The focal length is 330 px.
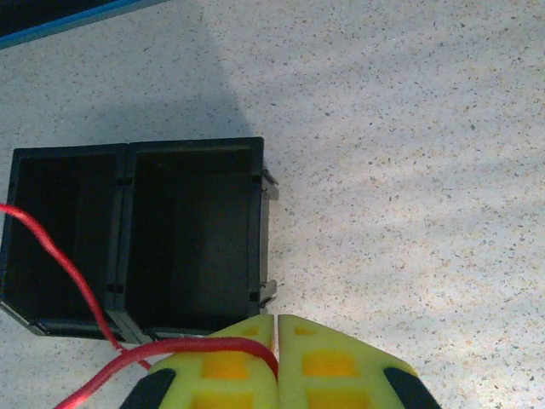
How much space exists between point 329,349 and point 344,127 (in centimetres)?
29.1

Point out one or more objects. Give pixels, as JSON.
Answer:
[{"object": "red cable", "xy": [196, 345]}]

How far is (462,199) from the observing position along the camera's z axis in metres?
0.303

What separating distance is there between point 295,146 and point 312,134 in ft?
0.068

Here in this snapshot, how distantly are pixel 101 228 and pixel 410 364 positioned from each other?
339 mm

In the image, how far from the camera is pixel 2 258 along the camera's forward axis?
0.295 m

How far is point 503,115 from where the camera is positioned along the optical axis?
0.306 meters

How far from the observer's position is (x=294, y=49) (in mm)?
356

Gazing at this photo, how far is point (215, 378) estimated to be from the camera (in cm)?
6.6

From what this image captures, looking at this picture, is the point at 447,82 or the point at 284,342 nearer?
the point at 284,342

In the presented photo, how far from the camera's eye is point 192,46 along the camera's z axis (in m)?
0.381

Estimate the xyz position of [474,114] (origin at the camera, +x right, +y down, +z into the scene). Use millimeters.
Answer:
(190, -88, 311)

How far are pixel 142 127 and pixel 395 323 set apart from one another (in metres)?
0.334

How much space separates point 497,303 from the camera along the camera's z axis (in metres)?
0.286

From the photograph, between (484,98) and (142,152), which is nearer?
(142,152)

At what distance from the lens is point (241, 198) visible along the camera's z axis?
1.117ft

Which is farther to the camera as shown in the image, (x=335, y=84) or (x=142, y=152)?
(x=335, y=84)

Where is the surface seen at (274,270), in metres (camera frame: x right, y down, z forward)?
(0.001, 0.061, 0.327)
